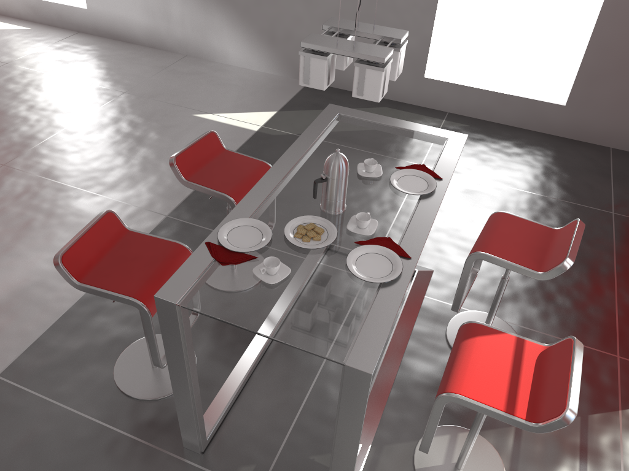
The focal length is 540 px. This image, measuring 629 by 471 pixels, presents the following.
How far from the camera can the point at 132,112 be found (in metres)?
5.04

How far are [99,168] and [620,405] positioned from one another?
3859 mm

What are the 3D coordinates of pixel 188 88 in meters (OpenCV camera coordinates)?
(-1.27, -1.48, 5.50)

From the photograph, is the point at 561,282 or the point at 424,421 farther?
the point at 561,282

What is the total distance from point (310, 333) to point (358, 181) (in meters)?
0.94

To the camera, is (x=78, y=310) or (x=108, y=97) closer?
(x=78, y=310)

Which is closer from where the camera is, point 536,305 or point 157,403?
point 157,403

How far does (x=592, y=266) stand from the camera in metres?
3.66

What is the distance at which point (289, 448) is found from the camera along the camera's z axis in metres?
2.55

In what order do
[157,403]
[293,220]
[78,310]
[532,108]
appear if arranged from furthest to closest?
[532,108], [78,310], [157,403], [293,220]

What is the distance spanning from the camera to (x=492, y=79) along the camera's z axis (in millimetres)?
5294

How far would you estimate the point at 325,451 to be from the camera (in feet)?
8.34

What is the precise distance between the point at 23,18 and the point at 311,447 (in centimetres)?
668

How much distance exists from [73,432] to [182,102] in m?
3.48

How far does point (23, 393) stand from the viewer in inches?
107

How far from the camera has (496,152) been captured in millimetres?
4797

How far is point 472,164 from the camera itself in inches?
182

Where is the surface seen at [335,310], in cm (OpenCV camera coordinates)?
(7, 26, 188)

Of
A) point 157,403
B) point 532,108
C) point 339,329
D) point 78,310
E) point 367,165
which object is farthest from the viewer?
point 532,108

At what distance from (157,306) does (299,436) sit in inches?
42.9

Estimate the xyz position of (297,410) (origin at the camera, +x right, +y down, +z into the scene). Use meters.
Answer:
(-0.08, 0.87, 2.70)

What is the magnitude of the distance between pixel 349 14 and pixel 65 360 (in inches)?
156

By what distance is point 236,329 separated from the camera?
10.1ft
